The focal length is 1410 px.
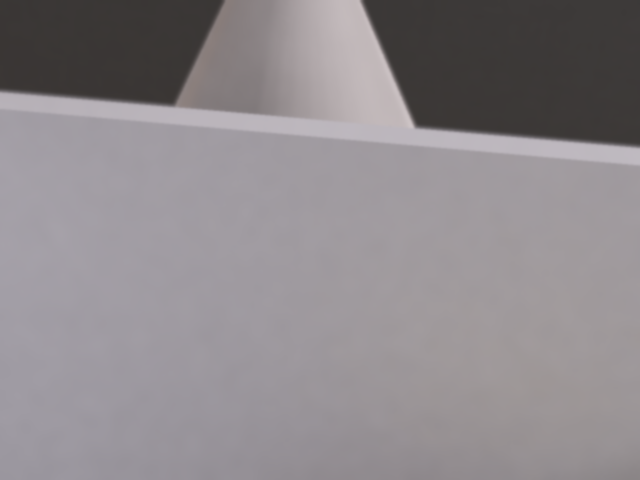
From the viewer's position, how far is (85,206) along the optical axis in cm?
38.1

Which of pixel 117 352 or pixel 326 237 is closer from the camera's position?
pixel 326 237

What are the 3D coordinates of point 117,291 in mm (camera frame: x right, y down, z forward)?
(-57, 15, 398)

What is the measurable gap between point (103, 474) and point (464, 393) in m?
0.120

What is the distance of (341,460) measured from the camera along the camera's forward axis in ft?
1.401

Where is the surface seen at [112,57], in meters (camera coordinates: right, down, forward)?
(-0.113, -0.100, 0.771)

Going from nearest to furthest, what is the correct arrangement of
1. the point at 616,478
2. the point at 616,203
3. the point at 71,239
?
the point at 616,203
the point at 71,239
the point at 616,478

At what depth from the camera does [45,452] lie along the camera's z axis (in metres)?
0.440

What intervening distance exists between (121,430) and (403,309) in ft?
0.331

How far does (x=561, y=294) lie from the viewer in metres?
0.380

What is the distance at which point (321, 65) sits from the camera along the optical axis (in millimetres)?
383

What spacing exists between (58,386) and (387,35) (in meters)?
0.343

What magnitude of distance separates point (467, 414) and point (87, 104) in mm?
141

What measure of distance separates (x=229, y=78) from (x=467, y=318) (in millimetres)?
93

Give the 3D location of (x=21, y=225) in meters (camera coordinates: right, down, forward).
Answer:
(-0.082, -0.004, 0.388)

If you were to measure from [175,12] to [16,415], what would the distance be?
14.00 inches

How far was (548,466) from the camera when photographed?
0.418 metres

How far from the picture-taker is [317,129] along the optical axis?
36.2 centimetres

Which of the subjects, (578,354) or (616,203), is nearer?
(616,203)

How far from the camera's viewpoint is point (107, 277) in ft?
1.296

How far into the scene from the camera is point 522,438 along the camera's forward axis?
0.413 metres

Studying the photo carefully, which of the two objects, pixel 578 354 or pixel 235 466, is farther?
pixel 235 466

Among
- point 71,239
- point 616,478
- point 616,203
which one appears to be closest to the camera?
point 616,203
